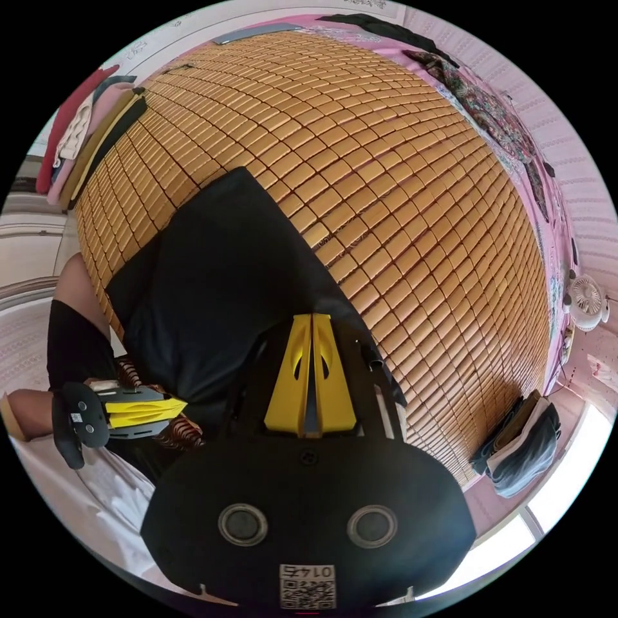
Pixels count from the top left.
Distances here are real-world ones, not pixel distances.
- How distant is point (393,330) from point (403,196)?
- roughly 16.4 cm
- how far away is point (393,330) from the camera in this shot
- roughly 20.3 cm
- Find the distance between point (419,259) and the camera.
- roughly 18.9 cm
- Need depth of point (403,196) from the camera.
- roughly 17.2 cm
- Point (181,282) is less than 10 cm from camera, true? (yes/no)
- no
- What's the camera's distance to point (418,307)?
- roughly 20.0 cm
